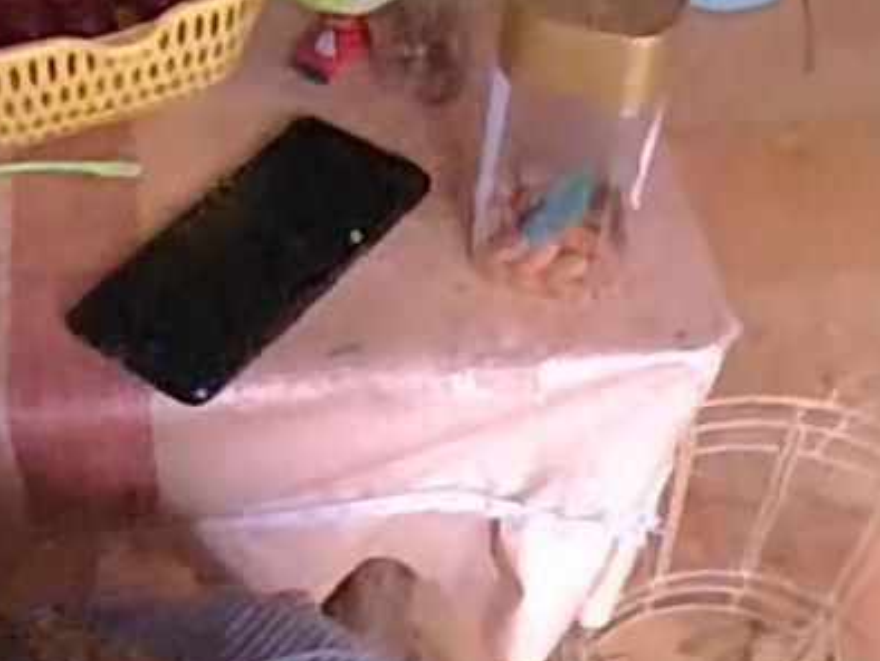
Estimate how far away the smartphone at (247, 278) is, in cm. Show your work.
Edges: (121, 370), (371, 140)
True size across the line of sight ≈ 14.4 cm
Size in the image = √((371 - 121)² + (370 - 140)²) = 340 px
Focal length ≈ 1470 px
Depth = focal length × true size / size in the image = 1470 × 14.4 / 340 = 62.3 cm
